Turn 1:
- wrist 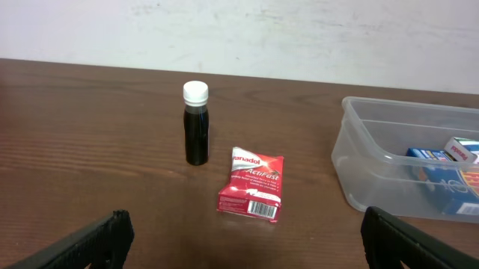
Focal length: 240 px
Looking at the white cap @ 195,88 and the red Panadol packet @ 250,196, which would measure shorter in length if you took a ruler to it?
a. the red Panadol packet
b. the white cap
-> b
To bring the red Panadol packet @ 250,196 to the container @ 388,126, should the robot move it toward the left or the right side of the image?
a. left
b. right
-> b
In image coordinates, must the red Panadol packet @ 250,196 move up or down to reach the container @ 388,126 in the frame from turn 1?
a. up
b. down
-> a
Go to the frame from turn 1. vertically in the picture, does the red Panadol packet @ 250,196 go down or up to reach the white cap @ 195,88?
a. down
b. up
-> b
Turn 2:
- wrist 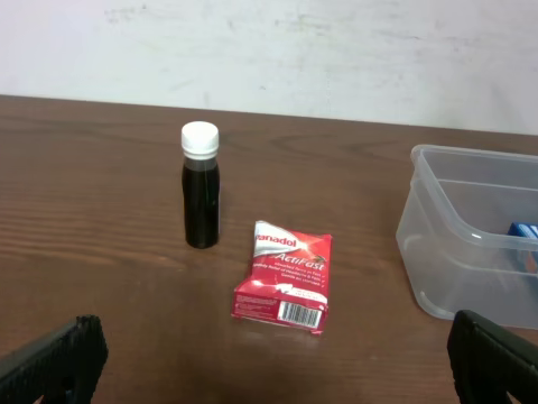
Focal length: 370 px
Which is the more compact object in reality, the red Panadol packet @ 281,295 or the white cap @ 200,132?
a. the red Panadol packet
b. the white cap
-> b
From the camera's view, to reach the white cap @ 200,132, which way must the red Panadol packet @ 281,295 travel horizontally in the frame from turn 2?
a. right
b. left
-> b
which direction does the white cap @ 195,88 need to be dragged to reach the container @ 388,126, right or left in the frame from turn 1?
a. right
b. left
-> a
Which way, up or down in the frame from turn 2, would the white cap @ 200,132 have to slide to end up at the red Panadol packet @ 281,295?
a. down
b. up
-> a
